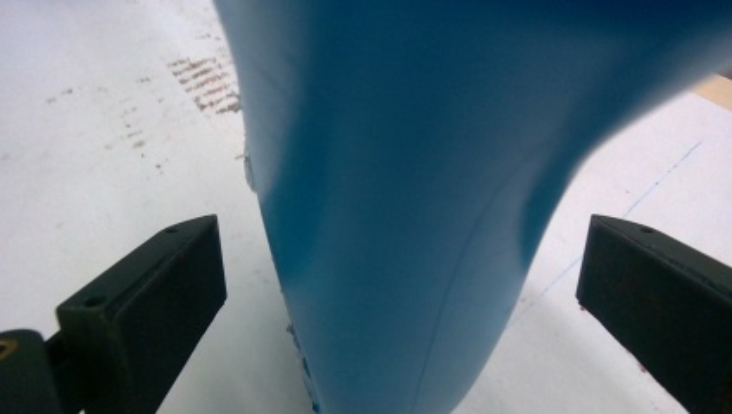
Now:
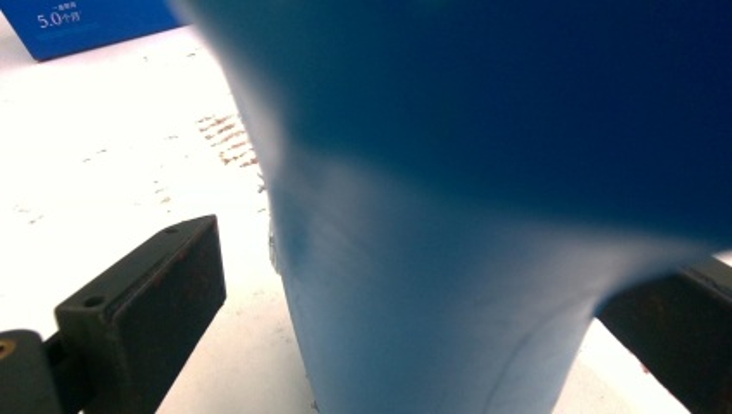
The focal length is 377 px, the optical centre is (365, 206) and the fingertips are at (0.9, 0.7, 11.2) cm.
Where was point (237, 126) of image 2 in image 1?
[213, 71]
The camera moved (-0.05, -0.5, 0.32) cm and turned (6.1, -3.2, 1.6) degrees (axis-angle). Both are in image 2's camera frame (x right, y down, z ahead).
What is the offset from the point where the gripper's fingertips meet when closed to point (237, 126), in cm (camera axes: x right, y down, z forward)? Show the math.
Same point in image 1: (213, 71)
Lens distortion: small
With the camera's turn undone = (213, 71) rotated by (-6.1, 3.2, -1.6) degrees = (238, 121)
Parallax in y = 121 − 126 = -5 px, too small to triangulate
Estimated depth ≈ 26.4 cm
Right of the camera = (x − centre x) × depth ÷ focal length = (237 − 365) × 26.4 ÷ 377 = -9.0 cm
Down from the camera = (y − centre y) × depth ÷ focal length = (126 − 206) × 26.4 ÷ 377 = -5.6 cm
From the fingertips = (right, down, depth) − fingertips = (-9.0, -5.6, 26.4) − (0.9, 0.7, 11.2) = (-9.9, -6.3, 15.2) cm
Between the fingers? no
